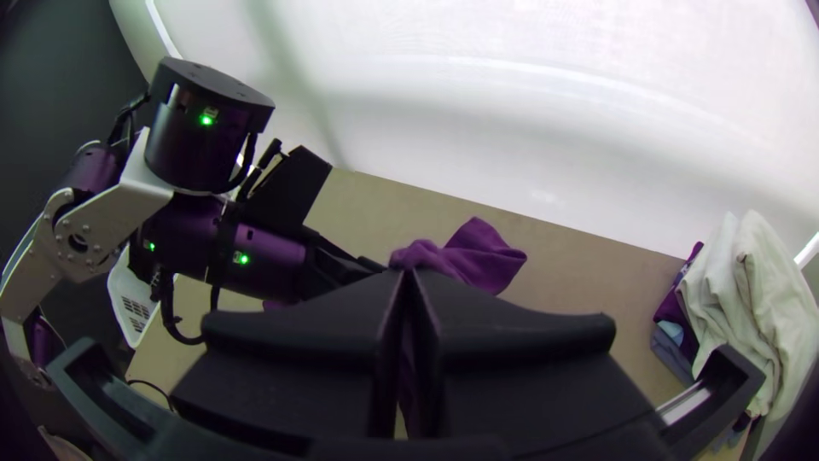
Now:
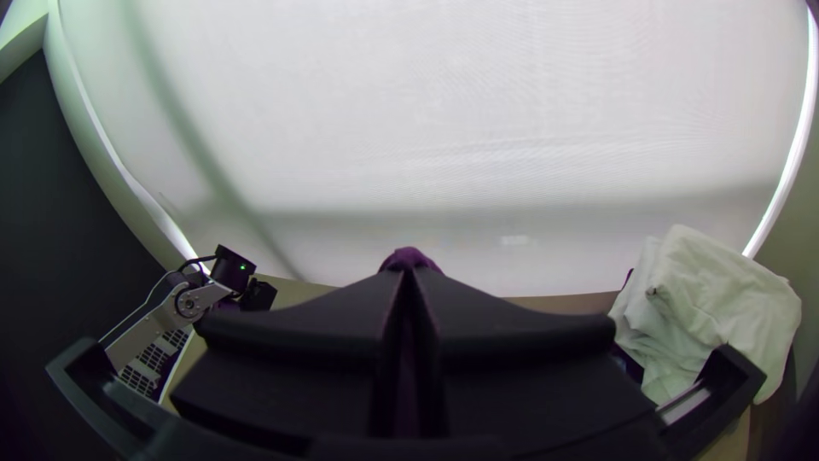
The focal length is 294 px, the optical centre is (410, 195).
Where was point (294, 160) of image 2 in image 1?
[386, 34]
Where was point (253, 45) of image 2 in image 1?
out of view
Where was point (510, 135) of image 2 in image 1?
[634, 60]
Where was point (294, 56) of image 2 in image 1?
out of view
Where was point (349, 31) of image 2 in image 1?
out of view
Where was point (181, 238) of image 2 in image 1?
hidden
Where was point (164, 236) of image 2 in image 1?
hidden
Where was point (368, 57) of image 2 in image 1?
out of view
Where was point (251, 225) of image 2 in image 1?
[309, 107]
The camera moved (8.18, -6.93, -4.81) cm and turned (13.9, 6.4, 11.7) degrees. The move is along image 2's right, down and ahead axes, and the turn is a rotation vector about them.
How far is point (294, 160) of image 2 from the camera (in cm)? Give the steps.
Match in image 1: (386, 34)
Lens distortion: too large to triangulate
Depth ≈ 49.8 cm
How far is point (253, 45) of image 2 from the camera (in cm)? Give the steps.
Match in image 1: out of view, so can't triangulate
Depth ≈ 35.2 cm
